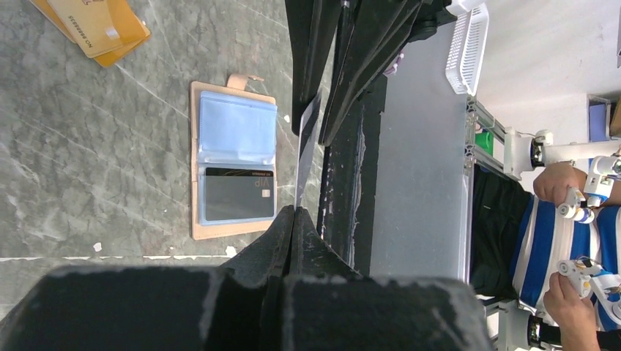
(1) Of the spot at pixel (204, 82) and the spot at pixel (477, 101), which is a longer way from the camera?
Solution: From the camera's viewpoint, the farther of the spot at pixel (204, 82) and the spot at pixel (477, 101) is the spot at pixel (477, 101).
(2) Given the spot at pixel (523, 32) and the spot at pixel (504, 195), return the one closer to the camera.
Solution: Weighing the spot at pixel (523, 32) against the spot at pixel (504, 195) for camera distance, the nearer is the spot at pixel (504, 195).
(3) please estimate depth for the spot at pixel (332, 231)
Solution: In camera coordinates, the spot at pixel (332, 231) has a depth of 45.9 cm.
(4) What's the camera's distance to the spot at pixel (118, 91)?
Solution: Relative to the camera, the spot at pixel (118, 91) sits at a depth of 27.3 cm.
(5) what is distance of the spot at pixel (422, 66) to the camera
Solution: The photo places the spot at pixel (422, 66) at a depth of 66.1 cm.
